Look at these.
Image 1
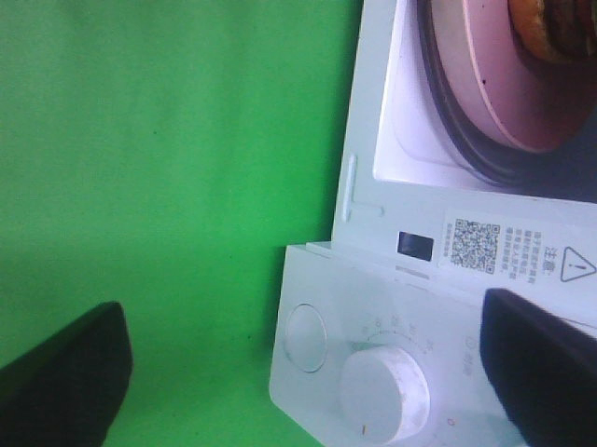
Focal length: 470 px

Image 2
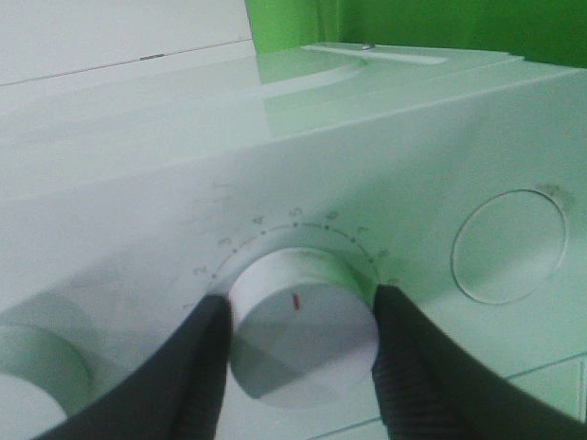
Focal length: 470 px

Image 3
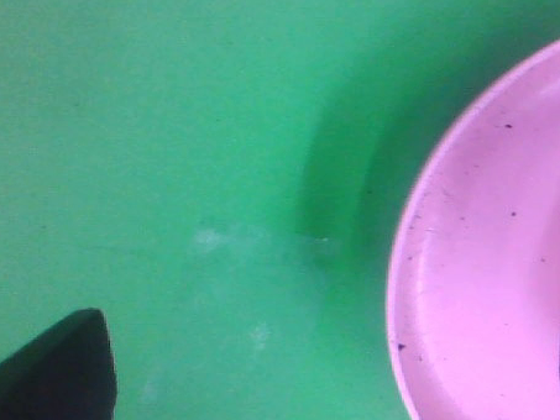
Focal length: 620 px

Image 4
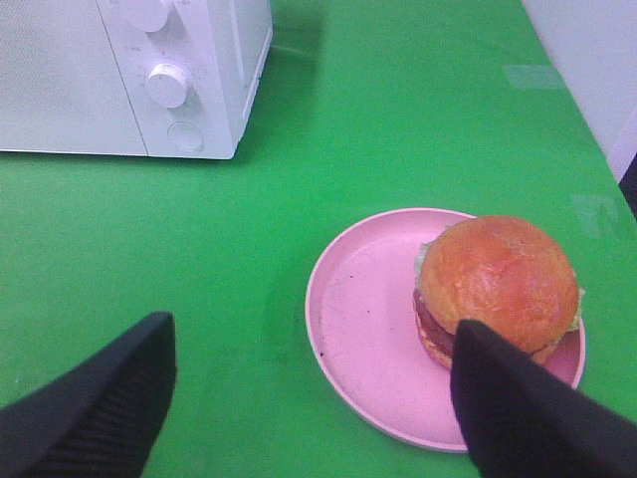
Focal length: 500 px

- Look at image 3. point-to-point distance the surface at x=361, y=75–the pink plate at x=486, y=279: 9 centimetres
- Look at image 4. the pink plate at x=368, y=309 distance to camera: 40 centimetres
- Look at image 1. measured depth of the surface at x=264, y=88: 26 centimetres
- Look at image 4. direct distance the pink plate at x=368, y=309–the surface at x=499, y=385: 31 centimetres
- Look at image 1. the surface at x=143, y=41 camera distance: 22 centimetres
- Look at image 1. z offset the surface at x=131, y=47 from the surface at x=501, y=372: 11 centimetres
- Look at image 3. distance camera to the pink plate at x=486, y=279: 24 centimetres
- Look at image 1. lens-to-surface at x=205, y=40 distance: 24 centimetres
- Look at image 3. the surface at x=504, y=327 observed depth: 25 centimetres
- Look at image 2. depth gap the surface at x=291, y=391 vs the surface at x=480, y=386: 3 centimetres
